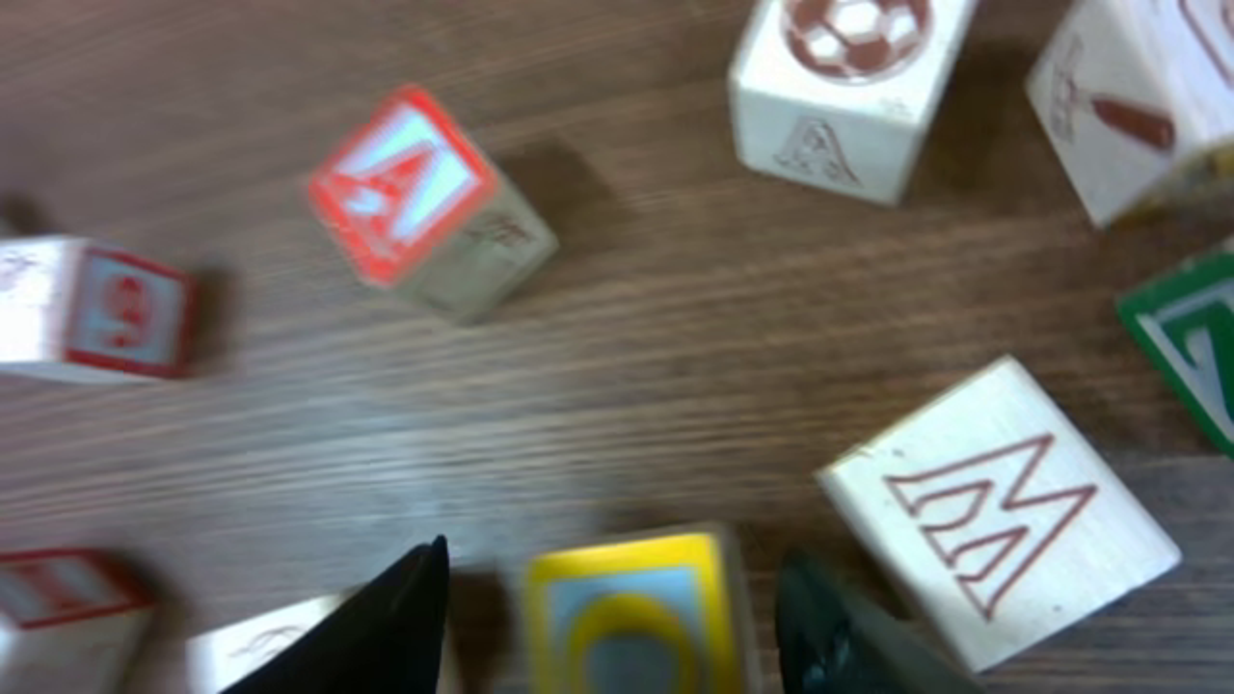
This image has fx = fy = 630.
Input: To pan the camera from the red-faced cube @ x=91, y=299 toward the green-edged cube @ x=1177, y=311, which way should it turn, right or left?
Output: right
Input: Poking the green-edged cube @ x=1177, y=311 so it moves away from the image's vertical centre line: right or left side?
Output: left
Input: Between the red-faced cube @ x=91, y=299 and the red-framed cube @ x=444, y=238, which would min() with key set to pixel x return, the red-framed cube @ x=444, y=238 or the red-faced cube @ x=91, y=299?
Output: the red-faced cube
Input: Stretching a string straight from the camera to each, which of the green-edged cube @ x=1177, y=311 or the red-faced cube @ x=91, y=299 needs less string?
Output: the green-edged cube
